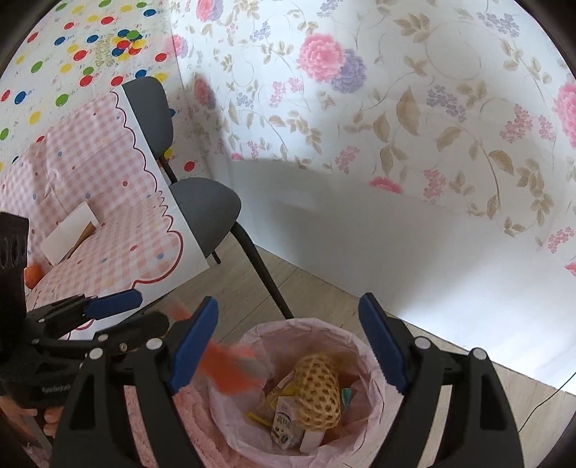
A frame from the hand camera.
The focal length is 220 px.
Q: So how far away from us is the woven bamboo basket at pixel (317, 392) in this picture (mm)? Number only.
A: 303
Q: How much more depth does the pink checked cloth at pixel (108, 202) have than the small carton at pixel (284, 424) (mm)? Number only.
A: 123
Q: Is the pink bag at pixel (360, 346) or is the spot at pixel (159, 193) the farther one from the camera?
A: spot at pixel (159, 193)
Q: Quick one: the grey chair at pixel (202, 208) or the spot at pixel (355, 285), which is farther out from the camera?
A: spot at pixel (355, 285)
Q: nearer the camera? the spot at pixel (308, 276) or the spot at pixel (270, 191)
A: spot at pixel (270, 191)
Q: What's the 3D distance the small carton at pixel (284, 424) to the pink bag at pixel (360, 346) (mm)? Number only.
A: 221
